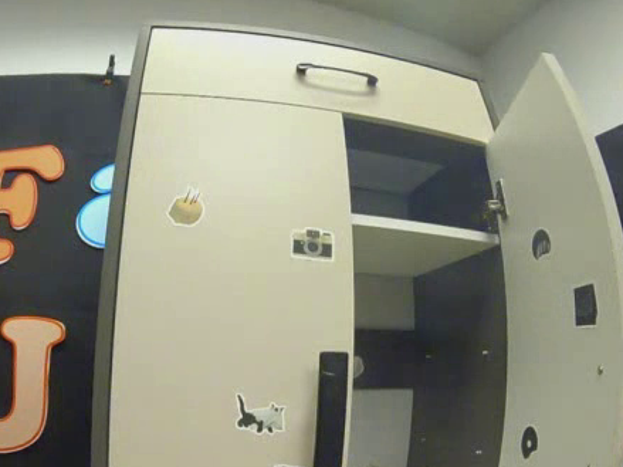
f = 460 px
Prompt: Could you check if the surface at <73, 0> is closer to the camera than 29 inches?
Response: no

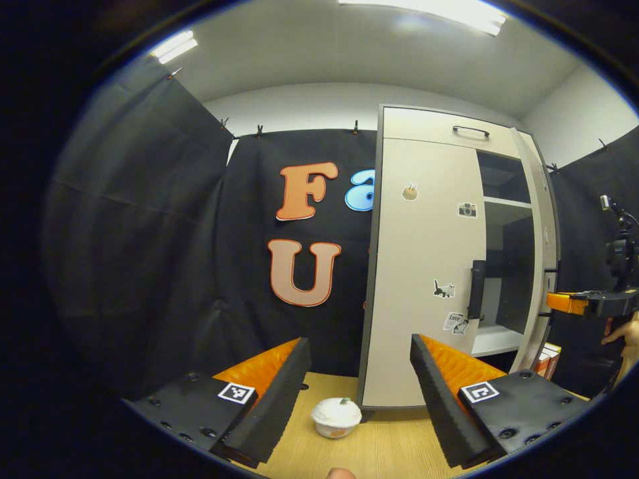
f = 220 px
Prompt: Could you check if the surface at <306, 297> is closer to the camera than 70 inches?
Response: yes

